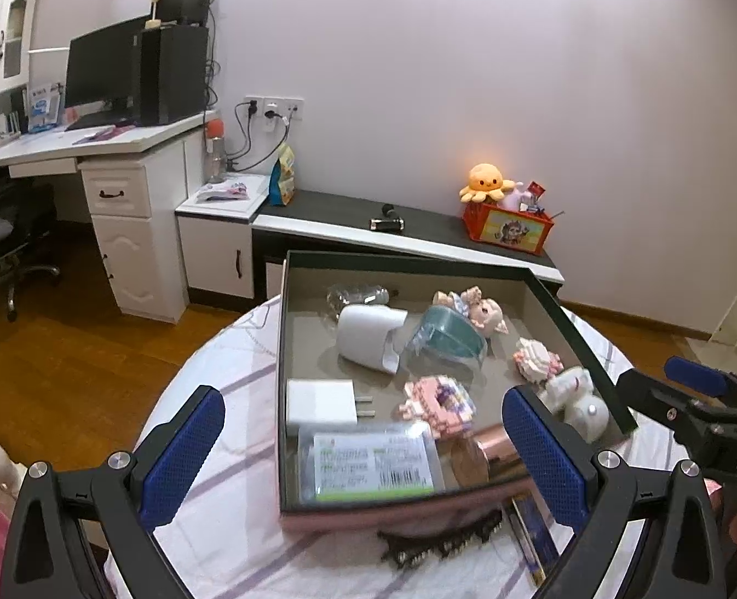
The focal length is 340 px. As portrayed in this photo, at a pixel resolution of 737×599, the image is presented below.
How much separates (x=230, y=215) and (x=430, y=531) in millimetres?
1063

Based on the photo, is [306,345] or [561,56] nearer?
[306,345]

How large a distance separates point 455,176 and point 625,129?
0.886 m

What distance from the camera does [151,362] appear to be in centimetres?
100.3

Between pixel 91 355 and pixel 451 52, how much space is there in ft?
5.779

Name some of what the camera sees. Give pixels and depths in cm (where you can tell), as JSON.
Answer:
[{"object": "labelled clear case", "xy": [369, 459]}, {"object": "white cup", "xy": [369, 339], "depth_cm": 26.3}, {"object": "shallow dark-rimmed box", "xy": [282, 369], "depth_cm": 21.2}, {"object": "white charger", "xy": [321, 402], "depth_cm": 22.4}]

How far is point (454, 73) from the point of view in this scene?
3.356 feet

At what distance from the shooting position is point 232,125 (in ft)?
3.802

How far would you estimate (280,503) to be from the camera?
0.143m

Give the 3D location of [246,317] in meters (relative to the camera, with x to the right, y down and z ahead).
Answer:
(-0.119, 0.018, 0.314)

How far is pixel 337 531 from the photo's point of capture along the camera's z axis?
6.85 inches

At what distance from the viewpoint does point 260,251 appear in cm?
113.3

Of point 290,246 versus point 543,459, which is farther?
point 290,246

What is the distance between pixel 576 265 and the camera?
149.8cm

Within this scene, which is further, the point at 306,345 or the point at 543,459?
the point at 306,345

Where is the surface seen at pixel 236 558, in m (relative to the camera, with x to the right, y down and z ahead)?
(-0.077, 0.155, 0.145)

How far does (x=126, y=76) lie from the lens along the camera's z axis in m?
0.849

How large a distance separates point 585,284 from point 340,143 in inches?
56.72
